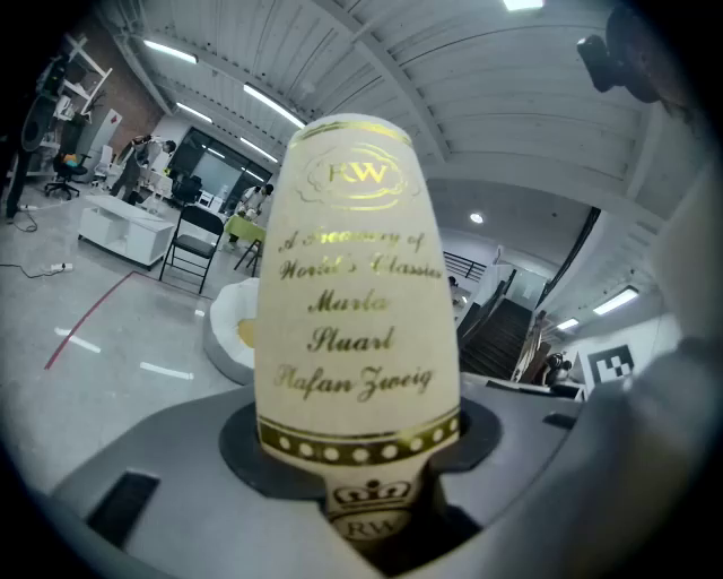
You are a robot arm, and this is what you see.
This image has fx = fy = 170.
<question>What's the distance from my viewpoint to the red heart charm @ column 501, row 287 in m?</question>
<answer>Not found.</answer>
